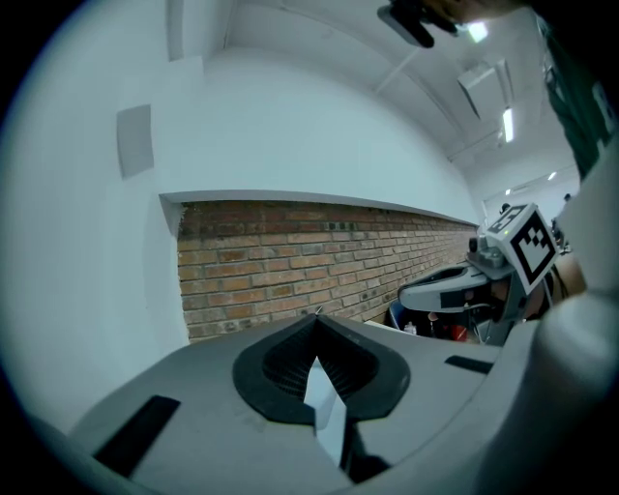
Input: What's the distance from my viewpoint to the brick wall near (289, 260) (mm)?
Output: approx. 653 mm
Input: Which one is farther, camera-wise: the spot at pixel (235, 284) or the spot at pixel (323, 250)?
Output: the spot at pixel (323, 250)
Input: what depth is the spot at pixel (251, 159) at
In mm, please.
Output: approx. 502 mm
